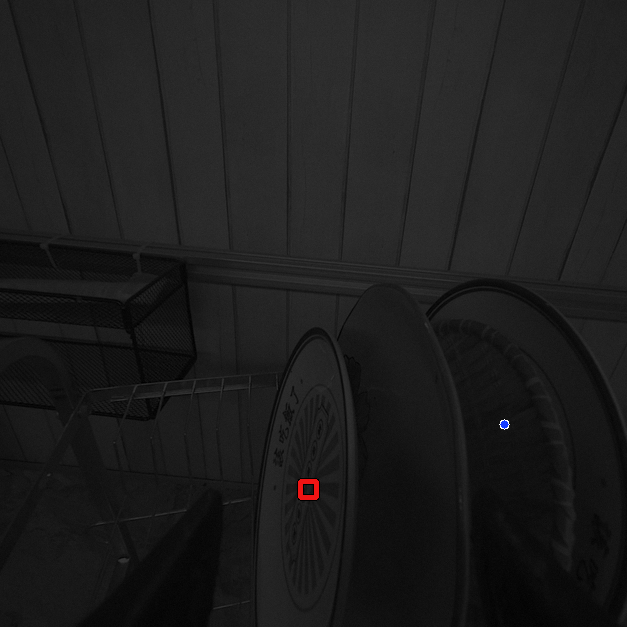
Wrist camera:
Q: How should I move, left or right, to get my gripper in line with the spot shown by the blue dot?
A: right
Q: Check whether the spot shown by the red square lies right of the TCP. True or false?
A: false
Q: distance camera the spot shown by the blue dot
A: around 0.19 meters
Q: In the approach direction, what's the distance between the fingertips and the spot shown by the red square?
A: around 0.08 meters
